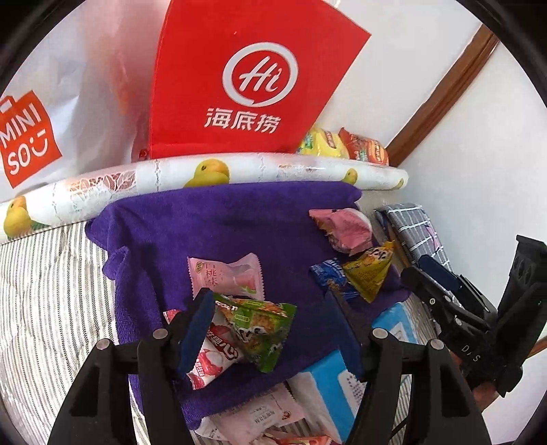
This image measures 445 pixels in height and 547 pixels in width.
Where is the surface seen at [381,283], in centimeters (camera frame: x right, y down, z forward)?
(14.8, 6.0, 24.7)

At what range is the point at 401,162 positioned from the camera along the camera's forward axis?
592mm

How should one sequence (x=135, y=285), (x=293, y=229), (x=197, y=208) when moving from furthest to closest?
(x=293, y=229) → (x=197, y=208) → (x=135, y=285)

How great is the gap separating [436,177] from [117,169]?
0.77 metres

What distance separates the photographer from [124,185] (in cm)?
16.6

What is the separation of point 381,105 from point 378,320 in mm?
514

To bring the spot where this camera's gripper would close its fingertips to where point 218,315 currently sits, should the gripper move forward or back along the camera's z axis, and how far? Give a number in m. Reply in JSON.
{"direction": "forward", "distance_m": 0.041}

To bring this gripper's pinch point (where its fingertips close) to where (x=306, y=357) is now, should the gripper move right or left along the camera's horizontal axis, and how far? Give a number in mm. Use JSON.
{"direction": "right", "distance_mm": 32}

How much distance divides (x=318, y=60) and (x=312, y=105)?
0.229 feet

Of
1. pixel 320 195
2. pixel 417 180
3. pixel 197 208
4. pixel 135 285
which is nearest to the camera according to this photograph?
pixel 135 285

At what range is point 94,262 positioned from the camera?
162 millimetres

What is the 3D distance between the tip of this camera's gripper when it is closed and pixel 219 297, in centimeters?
5.3

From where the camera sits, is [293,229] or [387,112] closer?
[293,229]

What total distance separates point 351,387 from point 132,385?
0.17 metres

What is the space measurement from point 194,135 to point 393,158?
0.65 meters

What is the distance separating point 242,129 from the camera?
0.24 metres

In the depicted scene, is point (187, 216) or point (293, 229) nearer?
point (187, 216)

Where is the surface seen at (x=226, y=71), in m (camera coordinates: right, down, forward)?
(-0.044, -0.168, 0.159)

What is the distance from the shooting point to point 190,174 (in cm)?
20.1

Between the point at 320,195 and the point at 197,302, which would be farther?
the point at 320,195

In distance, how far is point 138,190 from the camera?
17.7cm

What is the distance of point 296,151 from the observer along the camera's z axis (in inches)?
12.92

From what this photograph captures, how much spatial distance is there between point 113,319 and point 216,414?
4.90 inches

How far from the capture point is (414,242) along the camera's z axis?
13.34 inches

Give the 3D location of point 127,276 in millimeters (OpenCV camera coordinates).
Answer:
(-112, 30, 136)

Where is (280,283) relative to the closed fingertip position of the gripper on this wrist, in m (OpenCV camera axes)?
(0.011, 0.016, 0.099)

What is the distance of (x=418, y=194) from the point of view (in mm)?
563
